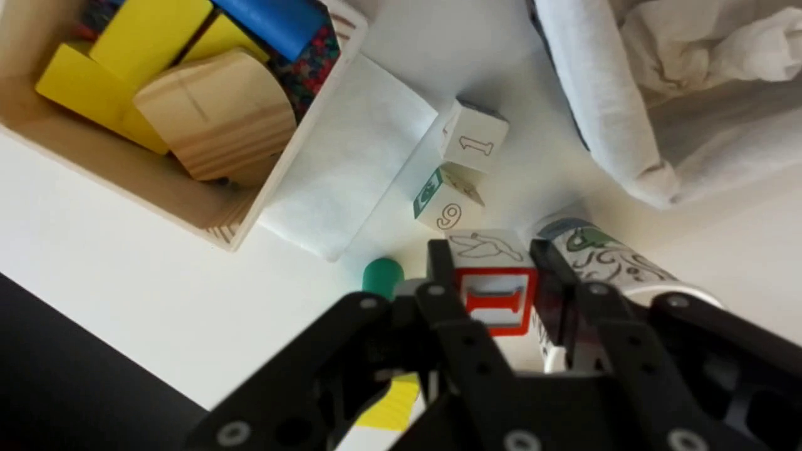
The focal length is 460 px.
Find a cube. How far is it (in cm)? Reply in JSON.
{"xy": [495, 297], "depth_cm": 15.5}
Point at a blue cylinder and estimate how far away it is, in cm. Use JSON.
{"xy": [276, 25], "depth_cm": 22.1}
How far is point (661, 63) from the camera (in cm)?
23.3
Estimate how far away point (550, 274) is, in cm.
14.4
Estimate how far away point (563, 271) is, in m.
0.141
